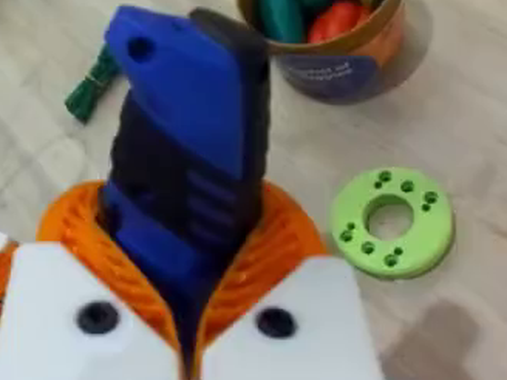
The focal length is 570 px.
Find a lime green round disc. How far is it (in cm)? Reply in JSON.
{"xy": [393, 260], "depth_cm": 42.6}
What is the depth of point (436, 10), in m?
0.517
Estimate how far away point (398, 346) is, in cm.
41.3
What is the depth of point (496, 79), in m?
0.467
